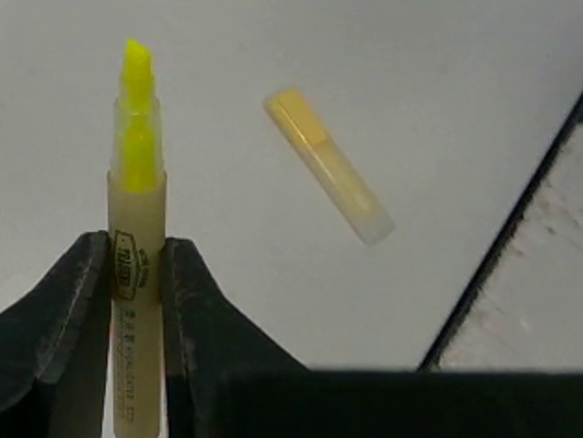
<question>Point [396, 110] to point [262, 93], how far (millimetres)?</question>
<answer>About 96 mm, straight-line.</answer>
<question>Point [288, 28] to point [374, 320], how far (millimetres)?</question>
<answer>About 208 mm, straight-line.</answer>
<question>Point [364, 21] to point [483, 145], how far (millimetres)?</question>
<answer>About 121 mm, straight-line.</answer>
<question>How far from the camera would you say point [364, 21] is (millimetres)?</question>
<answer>Roughly 532 mm.</answer>
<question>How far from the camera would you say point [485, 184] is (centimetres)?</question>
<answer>The depth is 52.8 cm.</answer>
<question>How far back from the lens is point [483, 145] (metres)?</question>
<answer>About 0.535 m.</answer>
